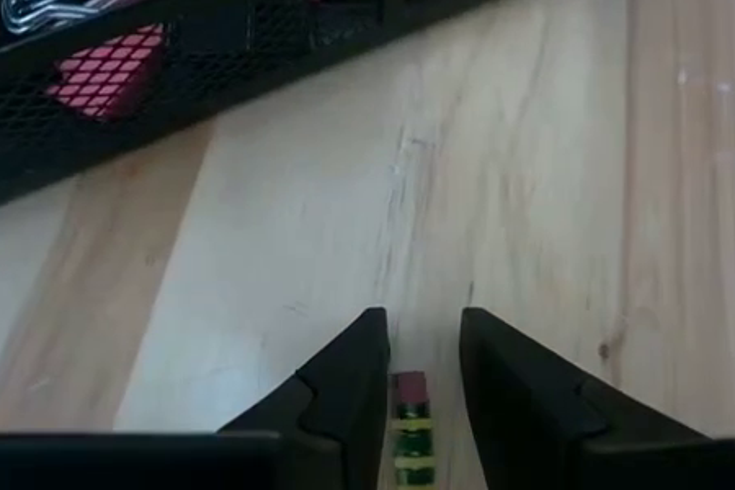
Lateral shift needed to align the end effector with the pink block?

left: 70 mm

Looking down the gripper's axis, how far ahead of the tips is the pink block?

about 24 mm

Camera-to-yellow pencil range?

about 102 mm

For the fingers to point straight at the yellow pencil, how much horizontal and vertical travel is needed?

left: 3 mm, down: 17 mm

